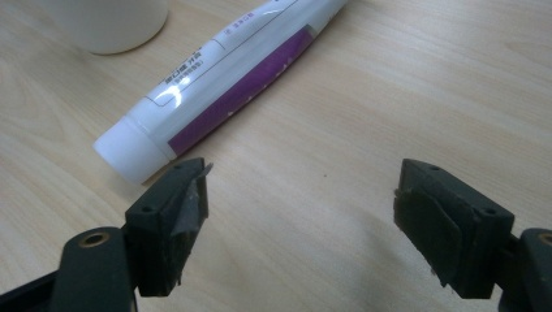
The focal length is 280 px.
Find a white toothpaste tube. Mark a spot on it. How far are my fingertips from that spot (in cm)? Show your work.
Where the fingertips would meet: at (297, 172), depth ≈ 11.2 cm
White toothpaste tube: at (244, 57), depth ≈ 14.6 cm
Ahead = object depth − fingertip depth = 14.6 − 11.2 = 3.4 cm
Right of the fingertips ≈ -2.5 cm
Down from the fingertips ≈ -5.7 cm
Total distance = √(ahead² + right² + down²) = √(3.4² + (-2.5)² + (-5.7)²) = 7.1 cm
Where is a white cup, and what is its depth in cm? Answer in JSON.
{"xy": [108, 26], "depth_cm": 17.5}
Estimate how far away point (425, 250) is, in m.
0.08
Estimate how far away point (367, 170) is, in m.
0.14
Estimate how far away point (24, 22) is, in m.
0.22
